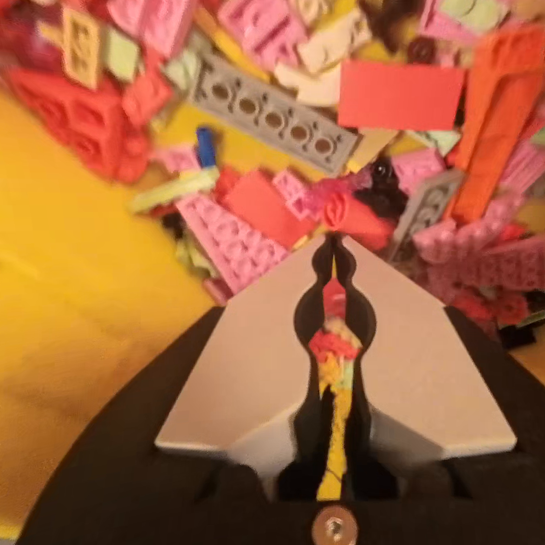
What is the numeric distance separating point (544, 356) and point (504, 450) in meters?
0.14

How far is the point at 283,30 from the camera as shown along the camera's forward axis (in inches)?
3.93

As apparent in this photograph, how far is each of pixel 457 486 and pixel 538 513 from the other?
0.038ft

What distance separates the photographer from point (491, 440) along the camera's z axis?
0.194ft

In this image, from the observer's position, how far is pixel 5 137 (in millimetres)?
115

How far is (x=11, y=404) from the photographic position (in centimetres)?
9.7

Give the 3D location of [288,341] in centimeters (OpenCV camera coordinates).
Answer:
(0.5, 1.6, 8.6)

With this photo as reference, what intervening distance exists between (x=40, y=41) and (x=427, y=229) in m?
0.13

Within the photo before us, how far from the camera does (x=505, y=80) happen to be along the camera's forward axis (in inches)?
3.58

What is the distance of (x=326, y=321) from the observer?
0.590ft

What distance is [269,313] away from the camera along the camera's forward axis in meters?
0.10

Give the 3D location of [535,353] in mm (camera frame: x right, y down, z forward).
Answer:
(135, 41, 168)

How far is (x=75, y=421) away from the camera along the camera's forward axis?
107 mm

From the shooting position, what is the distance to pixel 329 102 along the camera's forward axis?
0.355 feet

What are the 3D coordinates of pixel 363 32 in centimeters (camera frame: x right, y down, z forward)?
(2.5, -6.4, 9.7)
